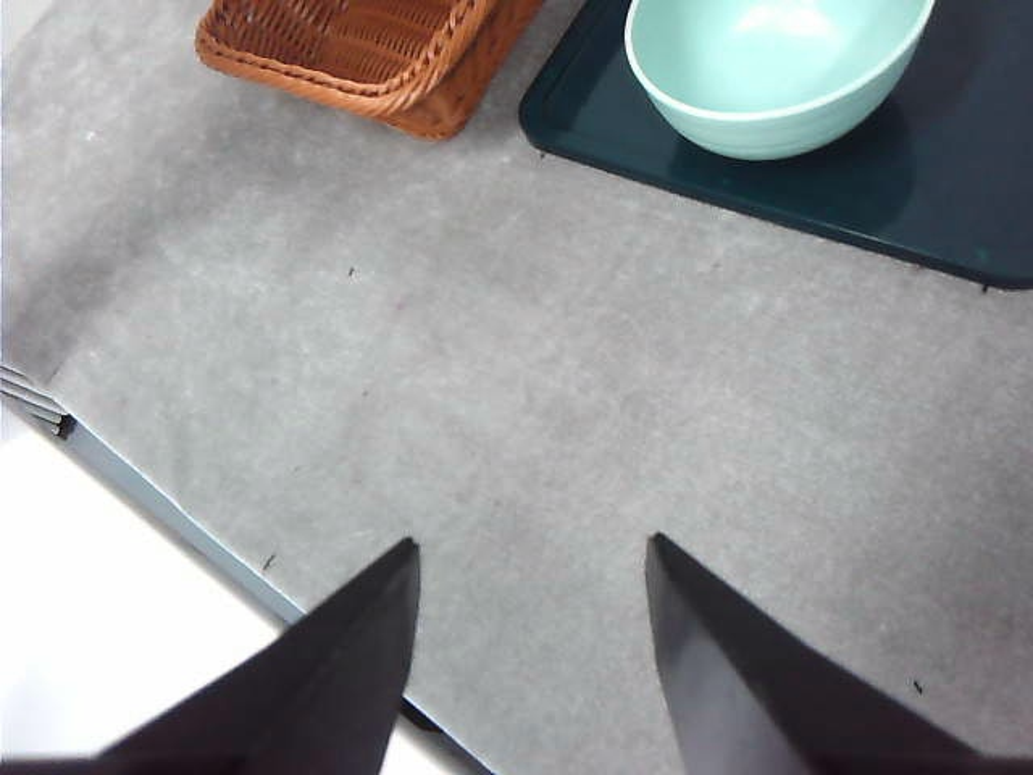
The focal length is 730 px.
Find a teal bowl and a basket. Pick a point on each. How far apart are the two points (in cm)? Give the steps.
Teal bowl: pixel (759, 79), depth ≈ 35.1 cm
Basket: pixel (431, 87), depth ≈ 35.1 cm
Difference across the image ≈ 15.7 cm
Depth difference = 35.1 − 35.1 = 0.0 cm
Straight-line distance = √(difference across the image² + depth difference²) = √(15.7² + 0.0²) = 15.7 cm
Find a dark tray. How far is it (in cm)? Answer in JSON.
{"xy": [927, 184], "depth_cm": 30.2}
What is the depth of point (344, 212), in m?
0.422
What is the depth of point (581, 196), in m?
0.367
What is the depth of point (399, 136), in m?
0.431
